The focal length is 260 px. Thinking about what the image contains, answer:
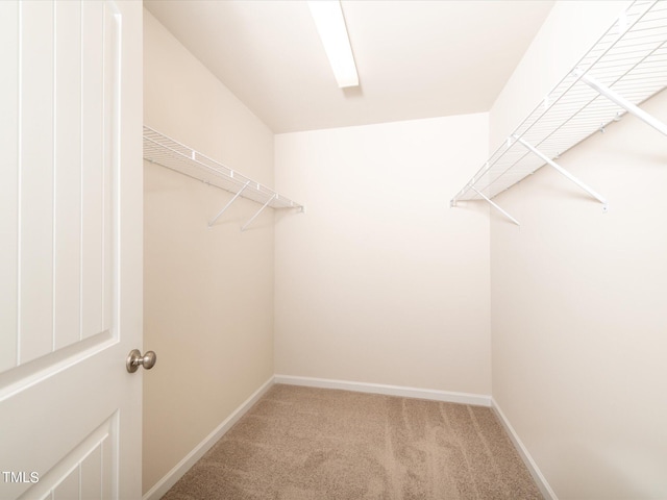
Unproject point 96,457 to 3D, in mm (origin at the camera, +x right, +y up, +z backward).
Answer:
(-617, -541, -676)

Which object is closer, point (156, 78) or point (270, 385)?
point (156, 78)

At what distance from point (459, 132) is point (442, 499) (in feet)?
8.49

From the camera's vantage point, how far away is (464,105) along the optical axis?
2.15m

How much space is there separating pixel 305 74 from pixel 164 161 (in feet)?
3.66

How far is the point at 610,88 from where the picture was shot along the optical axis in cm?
80

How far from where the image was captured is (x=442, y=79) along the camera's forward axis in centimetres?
184

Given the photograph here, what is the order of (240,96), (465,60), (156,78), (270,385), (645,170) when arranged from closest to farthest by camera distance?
(645,170) → (156,78) → (465,60) → (240,96) → (270,385)

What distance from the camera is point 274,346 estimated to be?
2.65 m

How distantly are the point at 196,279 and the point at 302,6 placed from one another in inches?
62.8

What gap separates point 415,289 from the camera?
7.77 ft

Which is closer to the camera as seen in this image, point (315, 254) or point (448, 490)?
point (448, 490)

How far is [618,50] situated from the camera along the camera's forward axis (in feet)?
2.46

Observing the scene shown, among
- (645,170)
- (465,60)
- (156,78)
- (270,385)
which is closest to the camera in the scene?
(645,170)

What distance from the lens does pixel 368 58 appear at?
1636 mm

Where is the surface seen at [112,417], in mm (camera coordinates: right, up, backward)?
(-625, -472, -732)

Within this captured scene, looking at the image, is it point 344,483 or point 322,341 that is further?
point 322,341

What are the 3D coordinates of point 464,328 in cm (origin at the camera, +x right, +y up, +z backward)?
(114, -69, -226)

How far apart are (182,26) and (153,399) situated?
1.98 metres

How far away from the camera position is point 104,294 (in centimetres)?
71

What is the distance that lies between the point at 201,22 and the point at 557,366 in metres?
2.53

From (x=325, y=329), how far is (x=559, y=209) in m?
2.00

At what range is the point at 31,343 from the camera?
1.74 ft
